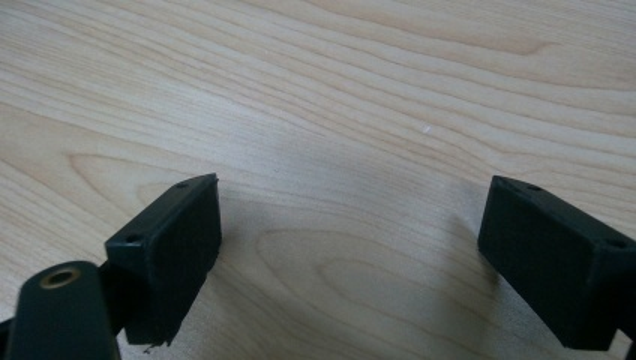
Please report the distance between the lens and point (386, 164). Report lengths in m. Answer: 0.116
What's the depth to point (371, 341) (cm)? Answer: 9.0
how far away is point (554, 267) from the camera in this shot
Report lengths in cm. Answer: 6.7
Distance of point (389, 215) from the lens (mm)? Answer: 107
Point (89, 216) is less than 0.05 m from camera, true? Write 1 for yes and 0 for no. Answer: 0
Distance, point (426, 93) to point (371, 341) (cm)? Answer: 9.4
